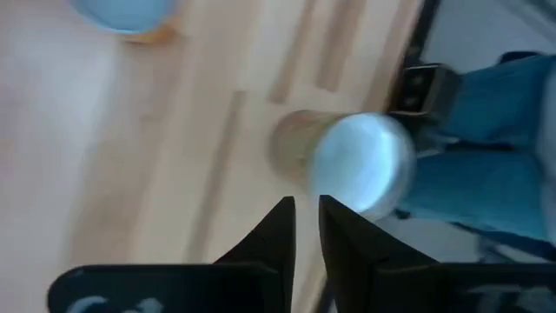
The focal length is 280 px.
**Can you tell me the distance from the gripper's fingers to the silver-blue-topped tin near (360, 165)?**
About 62mm straight-line.

